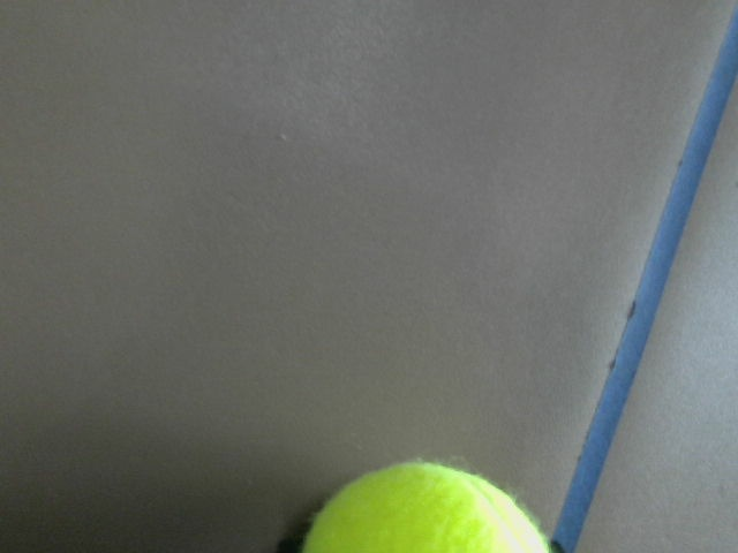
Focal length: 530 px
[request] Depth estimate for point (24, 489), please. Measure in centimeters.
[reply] 15
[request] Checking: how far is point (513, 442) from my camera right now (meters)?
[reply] 0.18
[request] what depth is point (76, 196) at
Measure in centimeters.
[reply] 15
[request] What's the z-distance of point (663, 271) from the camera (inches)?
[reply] 8
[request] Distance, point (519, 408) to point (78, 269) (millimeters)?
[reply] 142
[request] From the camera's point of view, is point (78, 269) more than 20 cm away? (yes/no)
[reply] No
